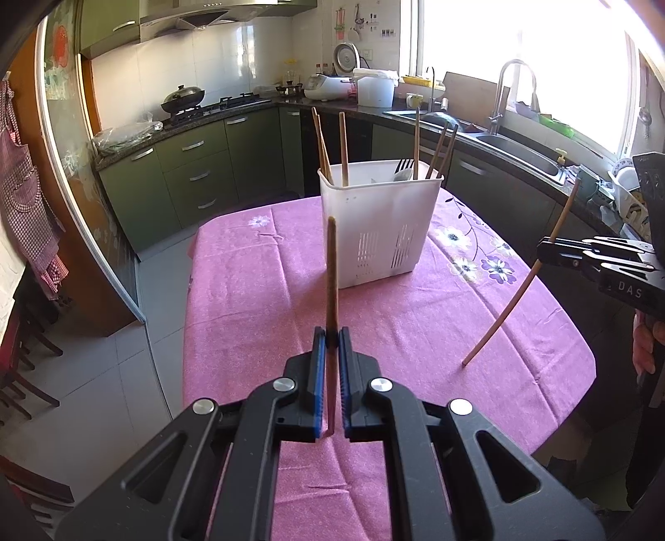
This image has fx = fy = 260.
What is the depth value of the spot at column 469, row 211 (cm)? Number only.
51.3

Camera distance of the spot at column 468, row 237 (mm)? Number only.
444

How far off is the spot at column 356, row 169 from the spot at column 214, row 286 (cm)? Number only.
26.4

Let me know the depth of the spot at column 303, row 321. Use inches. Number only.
12.6

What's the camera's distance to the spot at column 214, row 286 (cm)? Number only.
36.3

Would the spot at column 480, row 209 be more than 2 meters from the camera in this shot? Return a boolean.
False

